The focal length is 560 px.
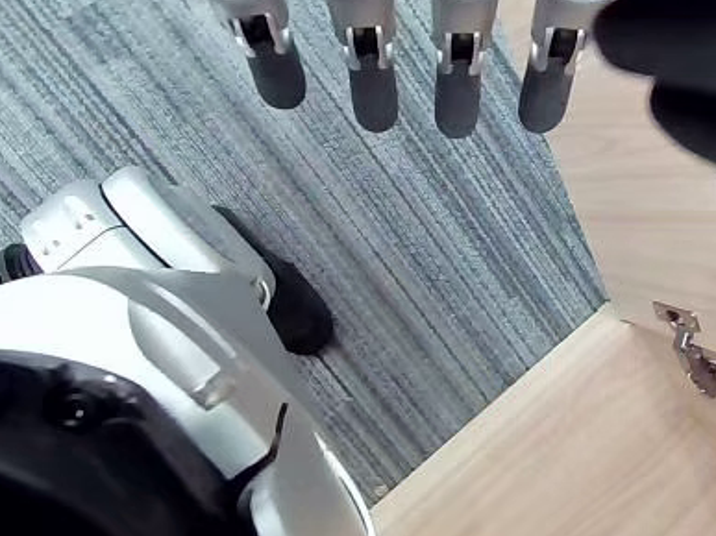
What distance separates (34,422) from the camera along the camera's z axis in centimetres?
7.9

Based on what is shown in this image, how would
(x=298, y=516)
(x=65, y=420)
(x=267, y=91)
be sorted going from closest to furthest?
(x=65, y=420) → (x=298, y=516) → (x=267, y=91)

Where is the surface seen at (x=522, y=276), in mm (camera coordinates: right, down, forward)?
(194, 9, 638)

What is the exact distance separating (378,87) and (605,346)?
0.540 metres

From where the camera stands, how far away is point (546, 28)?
123 mm

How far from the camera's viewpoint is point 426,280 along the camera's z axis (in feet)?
2.053

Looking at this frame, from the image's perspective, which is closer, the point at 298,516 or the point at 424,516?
the point at 298,516

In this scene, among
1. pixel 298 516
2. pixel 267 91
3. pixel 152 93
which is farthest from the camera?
pixel 152 93

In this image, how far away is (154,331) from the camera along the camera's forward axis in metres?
0.131

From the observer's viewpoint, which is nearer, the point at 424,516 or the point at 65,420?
the point at 65,420

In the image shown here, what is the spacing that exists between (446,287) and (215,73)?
12.90 inches

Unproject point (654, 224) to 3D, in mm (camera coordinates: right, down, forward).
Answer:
(258, -38, 456)

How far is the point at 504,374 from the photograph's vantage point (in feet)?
2.140

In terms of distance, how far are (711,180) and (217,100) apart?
454 mm

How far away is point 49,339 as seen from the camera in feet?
0.429

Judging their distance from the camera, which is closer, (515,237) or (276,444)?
(276,444)

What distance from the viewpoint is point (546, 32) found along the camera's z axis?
4.91 inches

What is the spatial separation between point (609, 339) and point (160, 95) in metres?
0.535

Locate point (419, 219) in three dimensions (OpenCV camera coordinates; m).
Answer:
(0.069, -0.056, 0.615)

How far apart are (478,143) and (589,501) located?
1.370ft

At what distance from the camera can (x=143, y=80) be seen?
0.565 metres

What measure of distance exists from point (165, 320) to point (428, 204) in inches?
19.57

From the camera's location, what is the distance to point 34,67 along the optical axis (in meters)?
0.554
